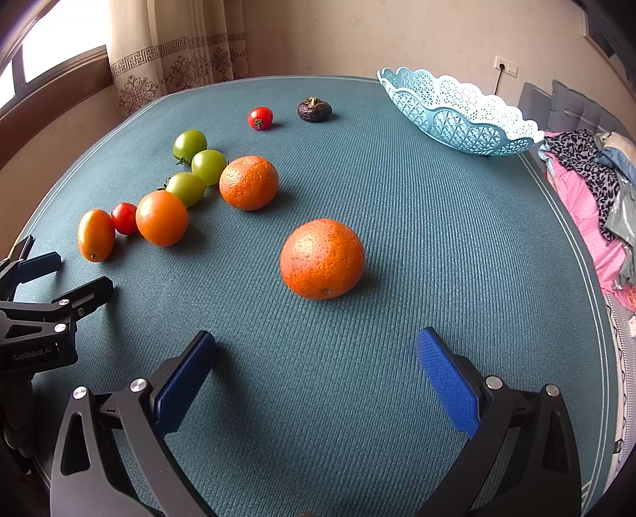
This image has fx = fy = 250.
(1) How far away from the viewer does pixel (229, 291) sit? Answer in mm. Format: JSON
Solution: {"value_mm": 129}
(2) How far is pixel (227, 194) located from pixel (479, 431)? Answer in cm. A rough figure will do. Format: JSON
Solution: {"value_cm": 17}
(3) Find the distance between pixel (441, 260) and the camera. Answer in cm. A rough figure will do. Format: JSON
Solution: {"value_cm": 14}
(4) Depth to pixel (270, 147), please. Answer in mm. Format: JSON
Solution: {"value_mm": 216}
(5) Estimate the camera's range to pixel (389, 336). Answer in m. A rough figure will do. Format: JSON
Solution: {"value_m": 0.11}
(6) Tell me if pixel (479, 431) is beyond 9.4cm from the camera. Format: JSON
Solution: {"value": false}
